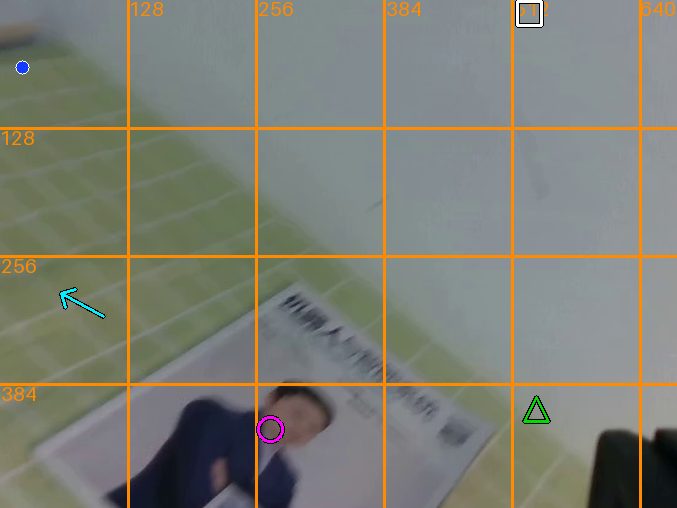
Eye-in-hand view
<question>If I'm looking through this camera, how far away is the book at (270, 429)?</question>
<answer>52.7 cm.</answer>
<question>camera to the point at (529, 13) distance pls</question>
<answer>50.2 cm.</answer>
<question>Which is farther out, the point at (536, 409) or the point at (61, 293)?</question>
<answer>The point at (536, 409).</answer>
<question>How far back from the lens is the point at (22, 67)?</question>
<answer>71.9 cm.</answer>
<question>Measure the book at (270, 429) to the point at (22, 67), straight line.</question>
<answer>43.3 cm.</answer>
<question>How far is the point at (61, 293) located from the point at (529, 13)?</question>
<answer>38.0 cm.</answer>
